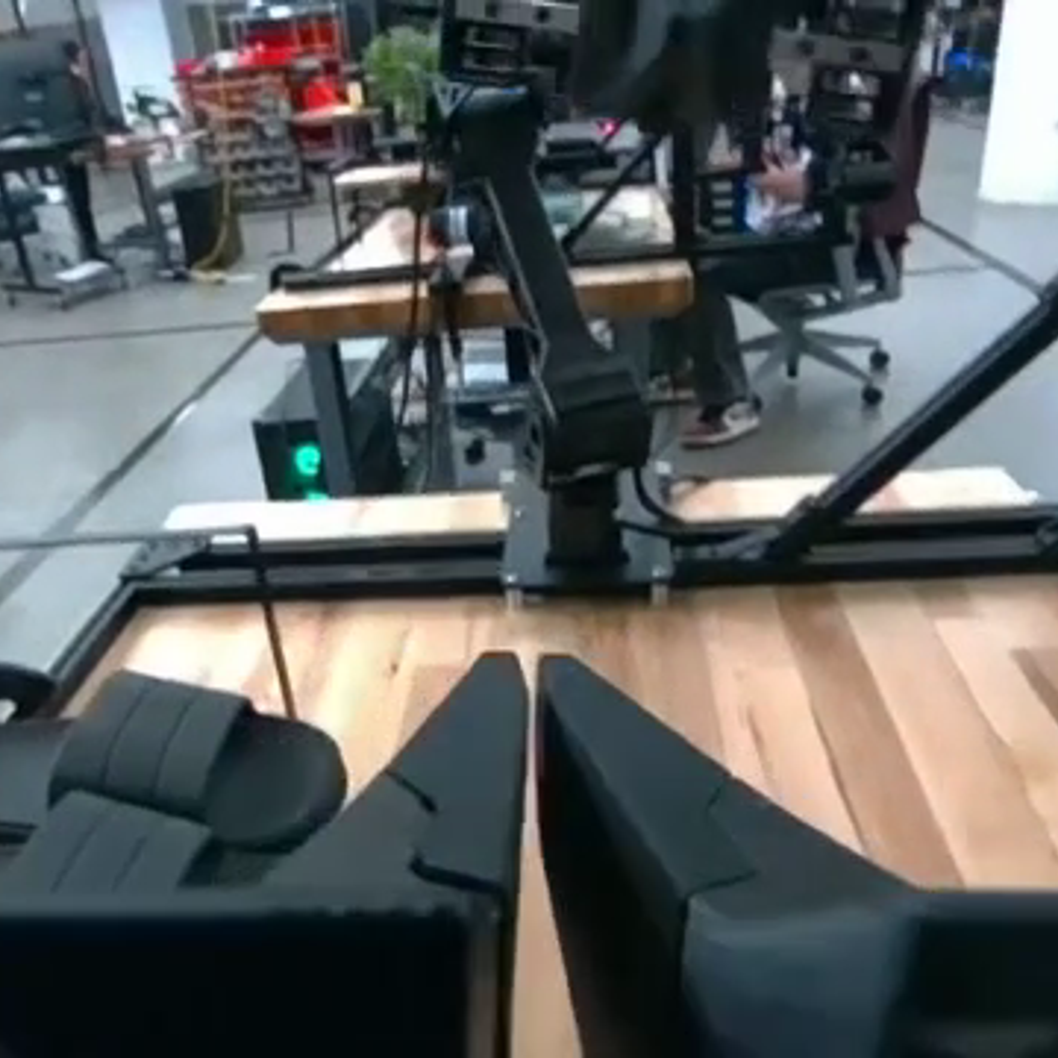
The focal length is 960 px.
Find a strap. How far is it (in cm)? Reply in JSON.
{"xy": [139, 753], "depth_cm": 44.6}
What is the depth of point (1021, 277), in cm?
419.7
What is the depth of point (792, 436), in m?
3.076
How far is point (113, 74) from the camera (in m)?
5.480
